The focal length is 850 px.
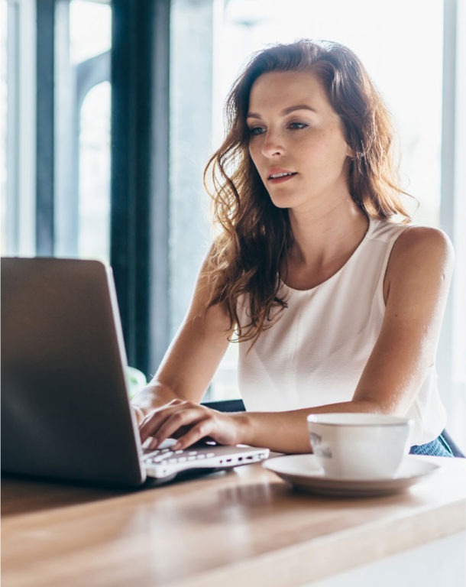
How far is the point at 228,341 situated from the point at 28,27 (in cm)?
301

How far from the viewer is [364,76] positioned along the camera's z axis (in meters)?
1.96

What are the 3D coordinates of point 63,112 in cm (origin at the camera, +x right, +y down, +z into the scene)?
(-85, -91, 428)

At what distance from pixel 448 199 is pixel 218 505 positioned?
218 cm

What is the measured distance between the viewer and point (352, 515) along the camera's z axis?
880 millimetres

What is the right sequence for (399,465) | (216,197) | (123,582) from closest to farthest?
(123,582) < (399,465) < (216,197)

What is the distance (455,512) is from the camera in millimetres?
920

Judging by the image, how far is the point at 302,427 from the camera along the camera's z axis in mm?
1299

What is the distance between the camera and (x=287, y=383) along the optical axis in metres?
1.86

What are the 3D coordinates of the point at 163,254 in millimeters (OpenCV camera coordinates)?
(-309, -176, 3807)

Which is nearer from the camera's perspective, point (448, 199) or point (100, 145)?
point (448, 199)

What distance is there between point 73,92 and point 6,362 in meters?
3.45

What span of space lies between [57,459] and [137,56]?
9.74ft

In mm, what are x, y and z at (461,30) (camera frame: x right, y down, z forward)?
(779, -893, 2896)

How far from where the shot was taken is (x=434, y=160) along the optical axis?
3088mm

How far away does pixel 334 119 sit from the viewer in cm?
190

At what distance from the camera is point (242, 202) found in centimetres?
210

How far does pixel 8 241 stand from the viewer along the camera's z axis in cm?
448

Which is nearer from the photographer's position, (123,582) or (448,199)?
(123,582)

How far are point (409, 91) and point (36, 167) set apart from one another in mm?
2054

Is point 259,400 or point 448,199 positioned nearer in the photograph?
point 259,400

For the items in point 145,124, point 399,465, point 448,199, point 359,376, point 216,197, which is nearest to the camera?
point 399,465

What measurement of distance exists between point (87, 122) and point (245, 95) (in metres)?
2.37
